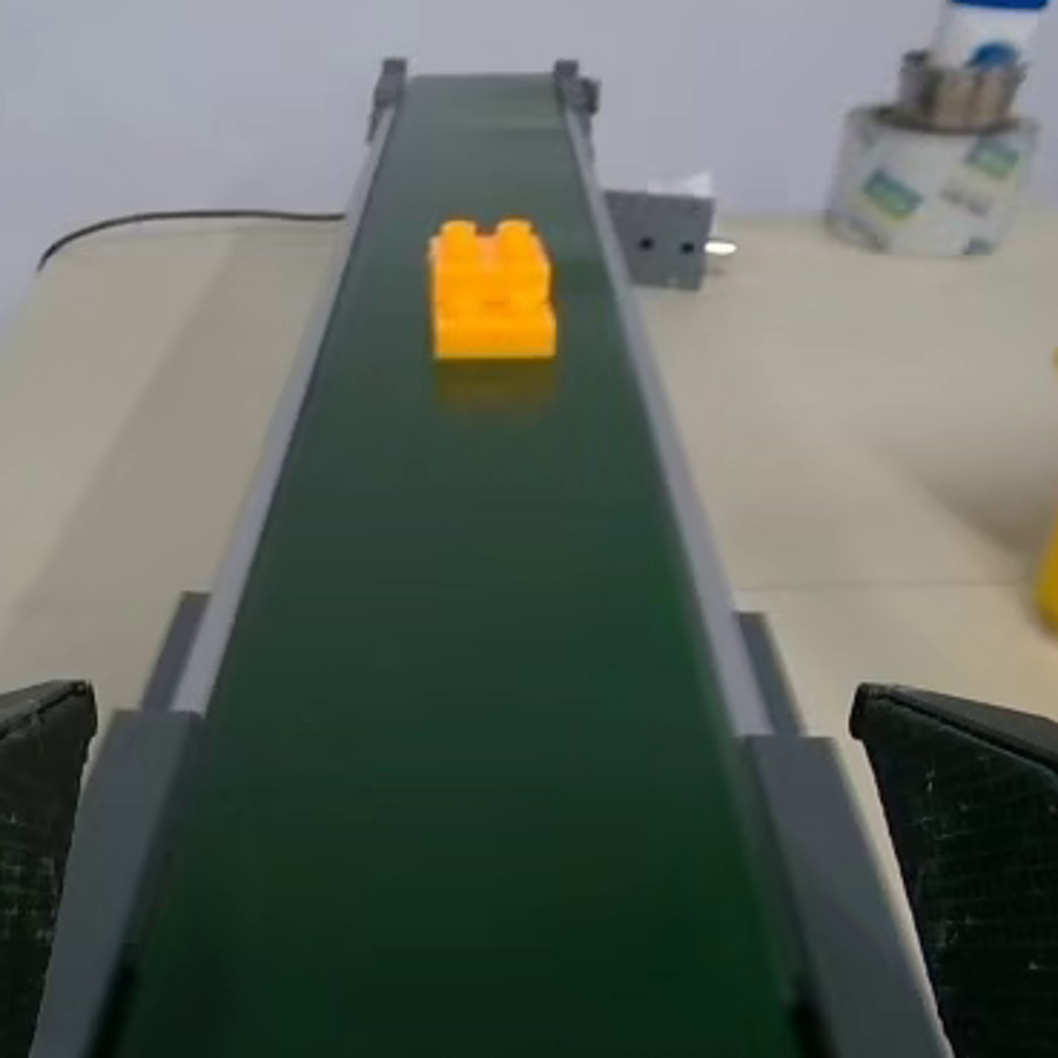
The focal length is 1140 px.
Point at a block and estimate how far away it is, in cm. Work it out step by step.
Pixel: (494, 288)
Edges: (428, 289), (551, 289)
Apparent size = 551 - 428 = 123 px
True size ≈ 3.1 cm
Depth = focal length × true size / apparent size = 1140 × 3.1 / 123 = 28.7 cm
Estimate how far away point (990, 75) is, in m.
0.553
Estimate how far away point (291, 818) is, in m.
0.146
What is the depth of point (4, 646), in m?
0.327
